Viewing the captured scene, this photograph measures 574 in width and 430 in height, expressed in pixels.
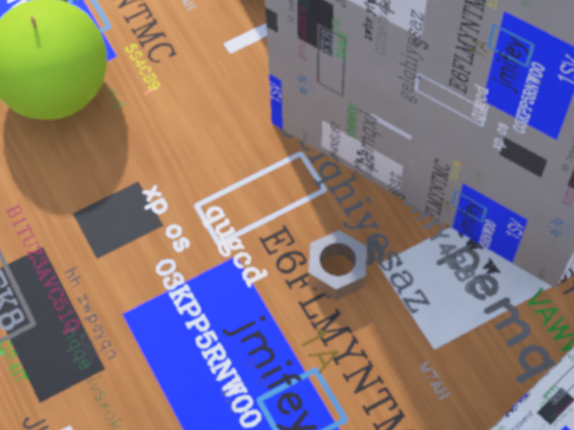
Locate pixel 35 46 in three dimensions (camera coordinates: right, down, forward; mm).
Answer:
(-149, -100, 709)

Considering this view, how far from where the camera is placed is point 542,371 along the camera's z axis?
689mm

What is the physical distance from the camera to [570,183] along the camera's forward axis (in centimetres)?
61.1

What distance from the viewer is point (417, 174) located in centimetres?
70.0

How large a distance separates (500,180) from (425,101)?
0.196 feet

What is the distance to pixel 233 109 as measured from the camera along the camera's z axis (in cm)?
76.6

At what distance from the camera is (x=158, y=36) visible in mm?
792

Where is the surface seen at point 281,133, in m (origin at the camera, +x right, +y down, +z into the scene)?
(-0.003, -0.051, 0.758)

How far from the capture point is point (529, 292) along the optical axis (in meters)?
0.709

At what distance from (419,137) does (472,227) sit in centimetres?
7.6

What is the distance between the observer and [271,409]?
68.0 centimetres

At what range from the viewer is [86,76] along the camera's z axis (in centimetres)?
72.4

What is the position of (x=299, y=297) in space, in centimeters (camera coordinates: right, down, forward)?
(0.7, 4.8, 71.0)

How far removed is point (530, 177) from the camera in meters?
0.629
